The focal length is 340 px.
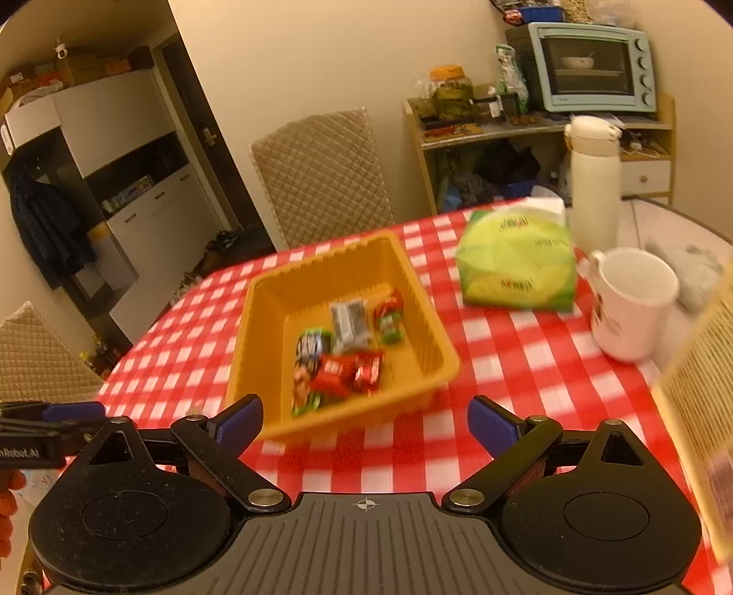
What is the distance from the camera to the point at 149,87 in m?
2.05

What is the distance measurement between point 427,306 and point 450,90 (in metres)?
0.95

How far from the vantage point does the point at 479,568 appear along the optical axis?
39 millimetres

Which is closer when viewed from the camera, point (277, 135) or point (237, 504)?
point (237, 504)

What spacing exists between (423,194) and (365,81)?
1.705 ft

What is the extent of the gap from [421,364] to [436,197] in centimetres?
81.4

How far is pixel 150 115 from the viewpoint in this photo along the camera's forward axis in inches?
84.00

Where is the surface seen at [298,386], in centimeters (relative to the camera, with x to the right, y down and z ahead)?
(-7.2, 7.3, 35.4)

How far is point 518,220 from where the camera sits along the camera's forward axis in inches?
12.97

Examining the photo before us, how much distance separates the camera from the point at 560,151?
3.449 ft

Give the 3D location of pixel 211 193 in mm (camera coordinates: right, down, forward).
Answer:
(-1480, -1177, 2894)

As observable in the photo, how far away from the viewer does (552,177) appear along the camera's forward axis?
3.552 feet

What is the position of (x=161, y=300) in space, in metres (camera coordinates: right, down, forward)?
(-1.550, -0.121, 2.266)

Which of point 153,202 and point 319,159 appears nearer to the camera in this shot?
point 319,159

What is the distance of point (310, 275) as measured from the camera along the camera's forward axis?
472 millimetres

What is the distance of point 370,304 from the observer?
1.499 ft

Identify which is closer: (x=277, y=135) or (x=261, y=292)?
(x=261, y=292)

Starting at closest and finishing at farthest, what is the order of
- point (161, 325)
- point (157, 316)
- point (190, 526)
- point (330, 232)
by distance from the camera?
1. point (190, 526)
2. point (161, 325)
3. point (330, 232)
4. point (157, 316)

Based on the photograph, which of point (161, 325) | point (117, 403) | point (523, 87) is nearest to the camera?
point (117, 403)

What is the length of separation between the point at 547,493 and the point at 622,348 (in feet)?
0.93

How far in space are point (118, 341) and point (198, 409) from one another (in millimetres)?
2131

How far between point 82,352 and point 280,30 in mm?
2275

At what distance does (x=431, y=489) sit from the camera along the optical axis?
247 mm
